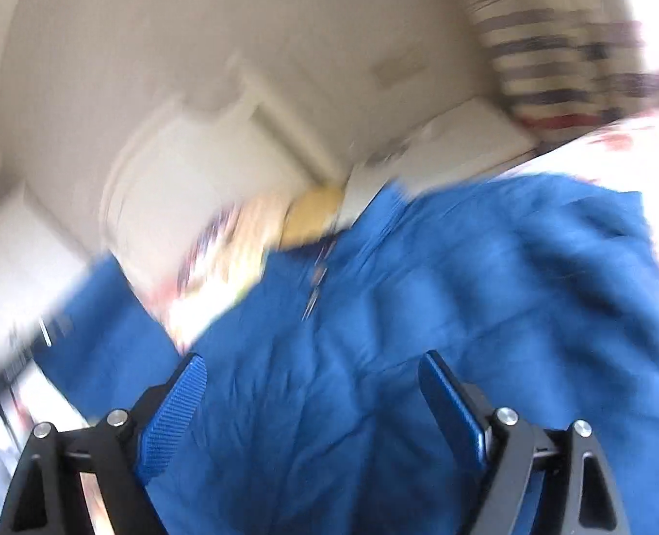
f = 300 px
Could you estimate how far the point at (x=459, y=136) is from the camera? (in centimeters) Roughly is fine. 67 centimeters
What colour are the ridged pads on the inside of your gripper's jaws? The ridged pads are blue.
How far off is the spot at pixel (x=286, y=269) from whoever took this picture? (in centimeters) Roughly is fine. 35 centimeters
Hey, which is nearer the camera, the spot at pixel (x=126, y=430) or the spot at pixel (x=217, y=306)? the spot at pixel (x=126, y=430)
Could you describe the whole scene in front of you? A blue padded garment with a zip at its collar fills much of the view, with the two jaws of my gripper in front of it. Behind it are a white headboard, some blurry patterned and yellow fabrics, and a plain pale wall. A striped curtain hangs in the upper right corner.
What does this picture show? It shows my gripper's two jaws close to a padded garment in a bedroom, with a headboard behind it.
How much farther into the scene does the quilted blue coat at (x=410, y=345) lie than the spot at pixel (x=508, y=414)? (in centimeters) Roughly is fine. 10 centimeters
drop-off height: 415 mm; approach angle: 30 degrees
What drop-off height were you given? The drop-off height I was given is 415 mm.
